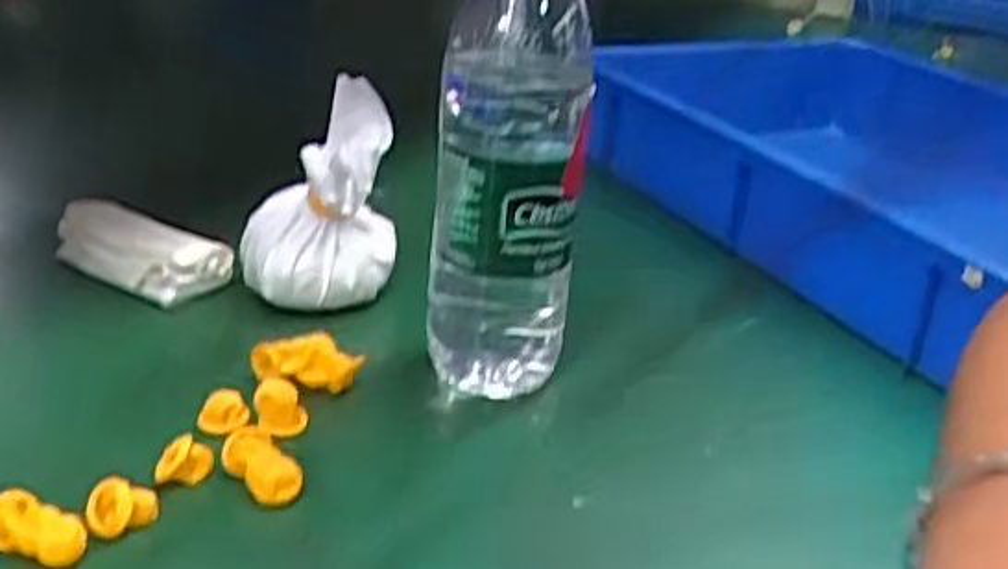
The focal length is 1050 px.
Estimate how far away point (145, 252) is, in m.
0.55
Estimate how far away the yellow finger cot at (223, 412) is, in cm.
44.9
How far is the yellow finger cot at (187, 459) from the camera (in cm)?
41.8
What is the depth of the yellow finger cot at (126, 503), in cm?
38.8
